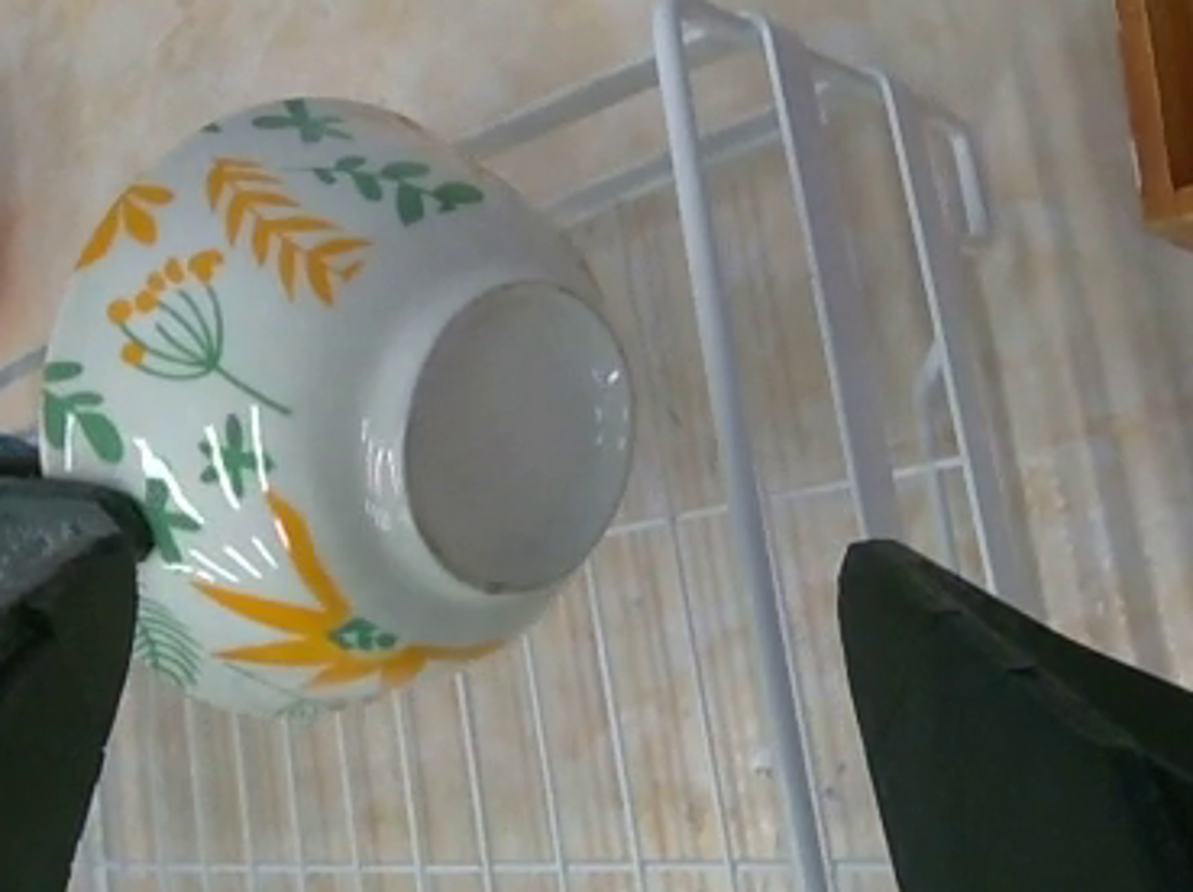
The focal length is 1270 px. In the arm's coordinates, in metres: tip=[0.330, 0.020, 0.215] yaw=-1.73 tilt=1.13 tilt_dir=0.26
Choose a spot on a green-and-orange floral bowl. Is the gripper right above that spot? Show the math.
Green-and-orange floral bowl: pixel (337, 353)
Going straight down, the gripper lands at: (1043, 525)
Error right in the image ≈ -0.046 m
Error up in the image ≈ 0.027 m
Image right, in the arm's axes = (cos(yaw), sin(yaw)) = (cos(-1.73), sin(-1.73)) = (-0.159, -0.987)
Image up, in the arm's axes = (-sin(yaw), cos(yaw)) = (0.987, -0.159)
Move = error right * image right + error up * image up = -0.046 * (-0.159, -0.987) + 0.027 * (0.987, -0.159) = (0.034, 0.041) m
New position = tip + move = (0.330, 0.020) + (0.034, 0.041) = (0.364, 0.061) m
Distance to move = sqrt(0.034^2 + 0.041^2) = 0.053 m
Lined up (within 0.02 m)? 0.053 >= 0.02, so no
